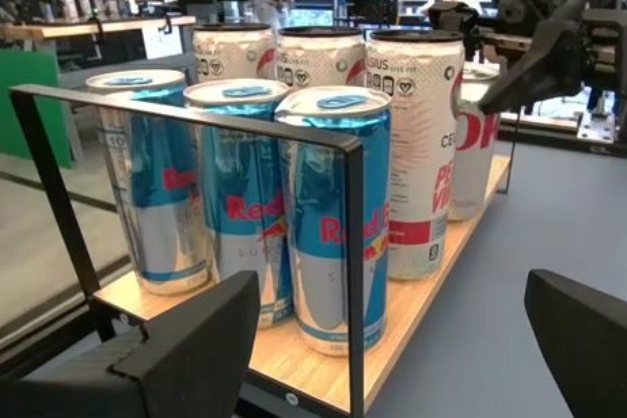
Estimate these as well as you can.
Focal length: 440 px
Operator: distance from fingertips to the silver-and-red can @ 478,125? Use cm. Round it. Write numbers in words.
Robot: twenty-four centimetres
